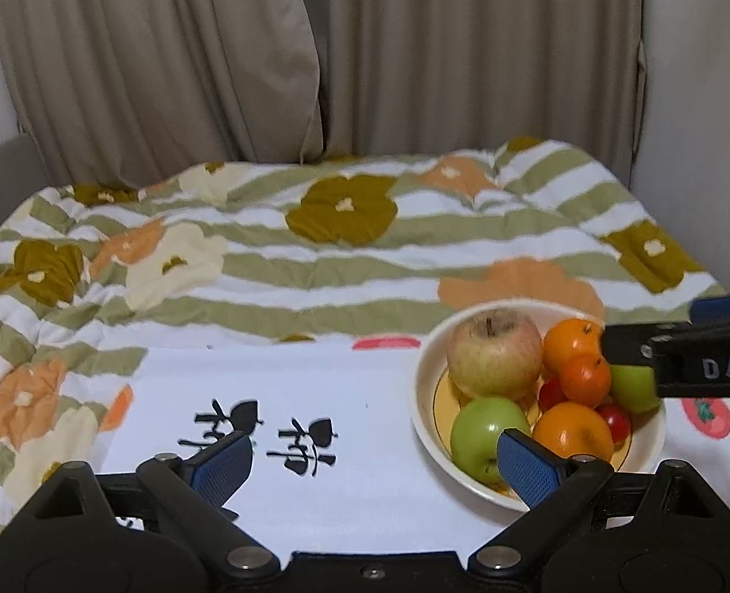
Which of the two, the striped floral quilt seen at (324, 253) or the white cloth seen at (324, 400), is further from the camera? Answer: striped floral quilt
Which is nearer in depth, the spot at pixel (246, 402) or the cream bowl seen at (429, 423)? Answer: cream bowl seen at (429, 423)
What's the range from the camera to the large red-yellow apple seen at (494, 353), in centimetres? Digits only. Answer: 27.4
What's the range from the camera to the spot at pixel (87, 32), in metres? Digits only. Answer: 0.963
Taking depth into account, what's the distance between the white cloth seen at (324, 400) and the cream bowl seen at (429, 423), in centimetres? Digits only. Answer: 9.1
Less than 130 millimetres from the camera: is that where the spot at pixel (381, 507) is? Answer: no
